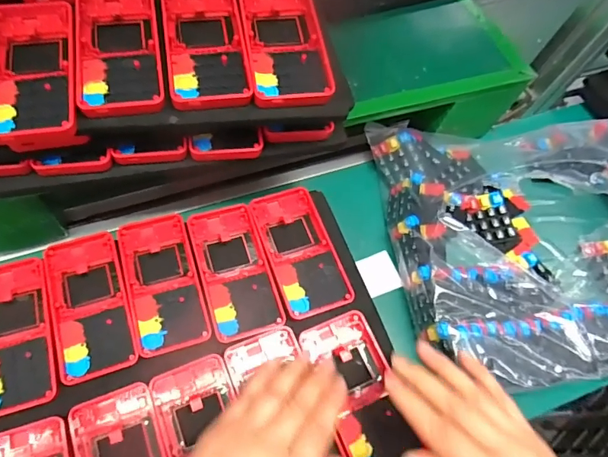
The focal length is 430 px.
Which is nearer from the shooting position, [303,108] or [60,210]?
[303,108]

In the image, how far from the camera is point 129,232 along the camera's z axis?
0.38 metres

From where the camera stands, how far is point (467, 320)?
1.337 feet

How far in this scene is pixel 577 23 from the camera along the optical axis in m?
0.49

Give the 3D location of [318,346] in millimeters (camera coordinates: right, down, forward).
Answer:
(9, 100, 373)

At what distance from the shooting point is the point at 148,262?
0.38 m

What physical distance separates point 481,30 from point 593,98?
0.21 m

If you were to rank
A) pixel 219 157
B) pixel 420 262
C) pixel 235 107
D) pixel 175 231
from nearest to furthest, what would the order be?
pixel 235 107
pixel 219 157
pixel 175 231
pixel 420 262

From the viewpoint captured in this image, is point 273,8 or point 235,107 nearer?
point 235,107

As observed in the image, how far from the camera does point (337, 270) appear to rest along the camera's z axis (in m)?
0.40

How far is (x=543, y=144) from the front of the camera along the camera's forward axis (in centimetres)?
55.5

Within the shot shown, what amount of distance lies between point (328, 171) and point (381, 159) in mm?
62

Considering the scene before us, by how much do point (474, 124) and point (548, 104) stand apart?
127mm

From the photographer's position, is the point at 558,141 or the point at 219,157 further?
the point at 558,141

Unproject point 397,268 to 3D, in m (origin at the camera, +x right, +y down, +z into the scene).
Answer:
(0.092, 0.040, 0.461)

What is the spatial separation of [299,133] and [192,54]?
11.1cm

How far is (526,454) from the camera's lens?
281 mm

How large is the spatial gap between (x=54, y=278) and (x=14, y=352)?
2.59 inches

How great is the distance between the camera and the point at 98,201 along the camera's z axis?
43.6 centimetres

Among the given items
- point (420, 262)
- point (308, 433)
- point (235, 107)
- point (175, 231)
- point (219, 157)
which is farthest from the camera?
point (420, 262)

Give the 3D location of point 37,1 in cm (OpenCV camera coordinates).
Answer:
(-22.2, -19.0, 32.1)

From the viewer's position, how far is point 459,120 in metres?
0.50

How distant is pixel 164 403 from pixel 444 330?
246 mm
